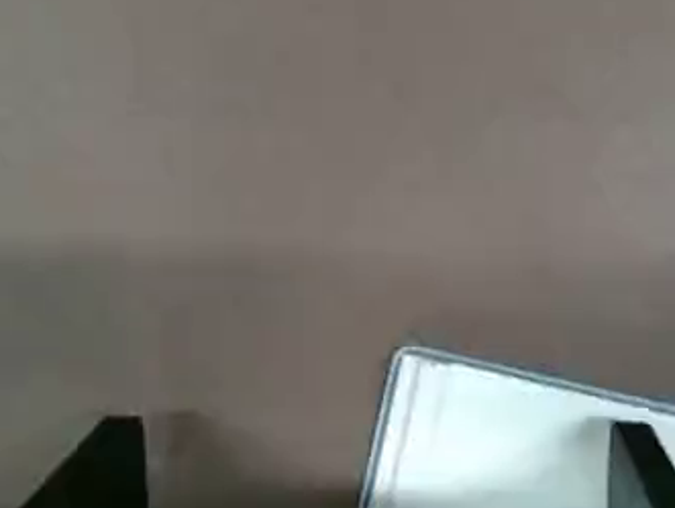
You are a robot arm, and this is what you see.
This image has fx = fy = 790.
does the spot at pixel <535, 274> exceed 9 cm in distance from the camera yes
how far away is the spot at pixel <400, 360> from the camera in this shot around 15.5 cm
the camera and the spot at pixel <539, 164> less than 8 cm apart? no
Please verify whether the lens is less than 8 cm from the spot at pixel <82, 345>. no
The spot at pixel <190, 349> is how far from the camera? around 16.5 cm
Find the depth of the spot at pixel <376, 376>. around 16.1 cm
What's the z-distance of the spot at pixel <482, 47> from the camera? around 15.7 cm
